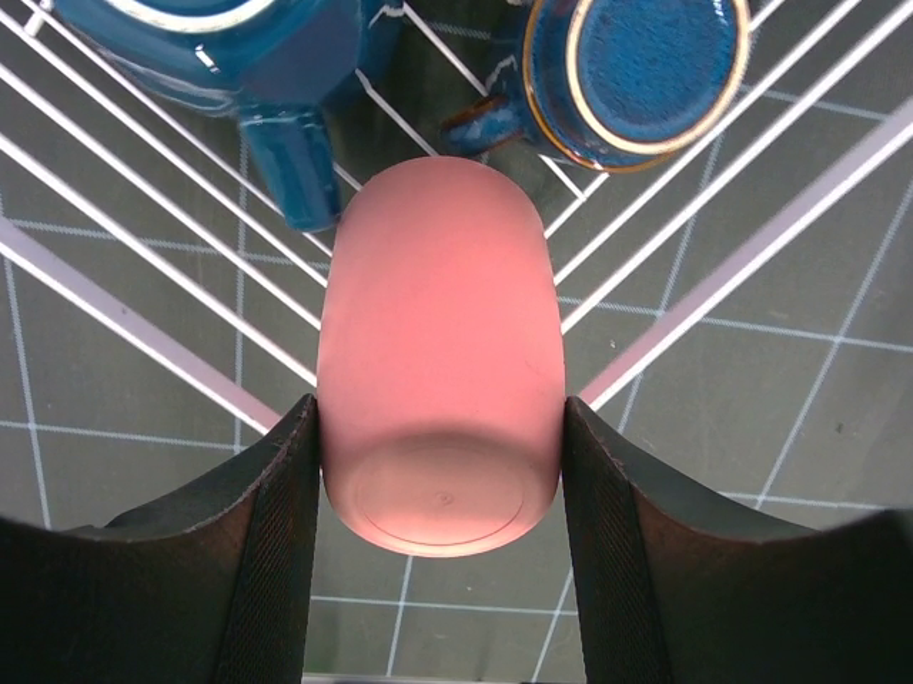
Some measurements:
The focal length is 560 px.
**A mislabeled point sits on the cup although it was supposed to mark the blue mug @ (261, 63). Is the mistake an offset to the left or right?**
right

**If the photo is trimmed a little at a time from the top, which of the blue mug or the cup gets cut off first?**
the blue mug

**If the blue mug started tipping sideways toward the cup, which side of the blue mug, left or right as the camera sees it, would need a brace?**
right

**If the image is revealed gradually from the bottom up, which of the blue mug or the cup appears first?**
the cup

